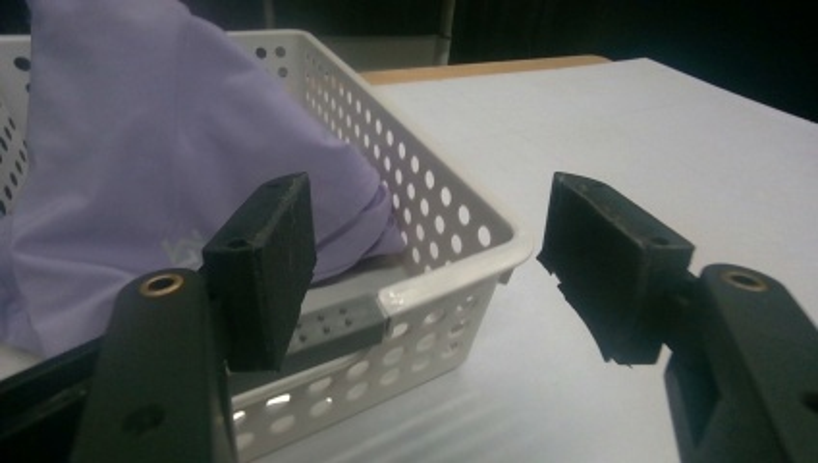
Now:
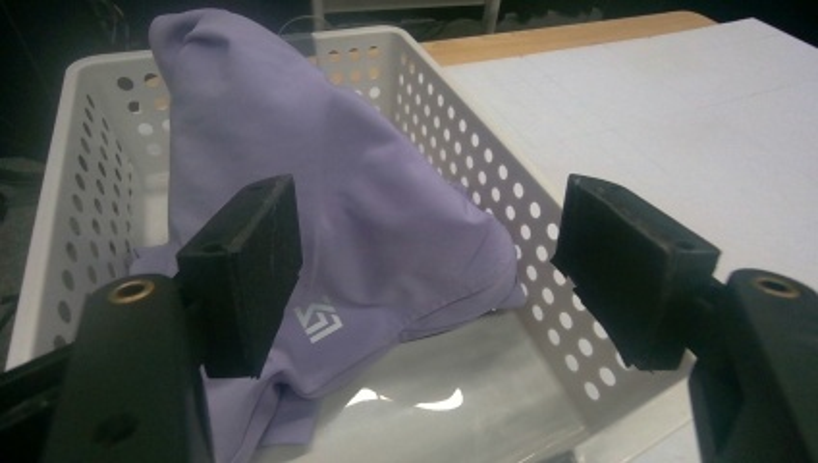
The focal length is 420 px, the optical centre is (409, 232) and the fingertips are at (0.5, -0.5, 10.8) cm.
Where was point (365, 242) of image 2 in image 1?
[228, 162]
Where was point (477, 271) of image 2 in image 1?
[341, 199]
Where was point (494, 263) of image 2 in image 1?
[358, 192]
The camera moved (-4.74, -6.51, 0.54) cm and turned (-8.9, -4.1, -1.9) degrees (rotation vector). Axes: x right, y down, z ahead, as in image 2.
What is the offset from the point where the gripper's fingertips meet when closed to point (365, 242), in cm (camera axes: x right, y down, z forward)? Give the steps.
Match in image 1: (228, 162)
Lens distortion: small
With the camera's turn undone = (228, 162) rotated by (8.9, 4.1, 1.9) degrees = (260, 90)
Parallax in y = 90 − 242 = -152 px
Pixels from centre = 90 − 232 = -142 px
Depth = (focal length × move down − pixels from centre × move ahead) ÷ parallax = (420 × (-6.51) − (-142) × 0.54) ÷ (-152) = (-2734.2 − (-76.68)) ÷ (-152) = -2657.52 ÷ (-152) = 17.5 cm
Right of the camera = (x − centre x) × depth ÷ focal length = (365 − 409) × 17.5 ÷ 420 = -1.8 cm
Down from the camera = (y − centre y) × depth ÷ focal length = (242 − 232) × 17.5 ÷ 420 = 0.4 cm
From the fingertips = (right, down, depth) − fingertips = (-1.8, 0.4, 17.5) − (0.5, -0.5, 10.8) = (-2.3, 0.9, 6.7) cm
Between the fingers? no
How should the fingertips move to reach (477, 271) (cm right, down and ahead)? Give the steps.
Match in image 1: (341, 199)
Lens distortion: small
With the camera's turn undone = (341, 199) rotated by (8.9, 4.1, 1.9) degrees = (373, 131)
Parallax in y = 131 − 271 = -140 px
Pixels from centre = 131 − 232 = -101 px
Depth = (focal length × move down − pixels from centre × move ahead) ÷ parallax = (420 × (-6.51) − (-101) × 0.54) ÷ (-140) = (-2734.2 − (-54.54)) ÷ (-140) = -2679.66 ÷ (-140) = 19.1 cm
Right of the camera = (x − centre x) × depth ÷ focal length = (477 − 409) × 19.1 ÷ 420 = 3.1 cm
Down from the camera = (y − centre y) × depth ÷ focal length = (271 − 232) × 19.1 ÷ 420 = 1.8 cm
From the fingertips = (right, down, depth) − fingertips = (3.1, 1.8, 19.1) − (0.5, -0.5, 10.8) = (2.6, 2.3, 8.3) cm
Between the fingers? no
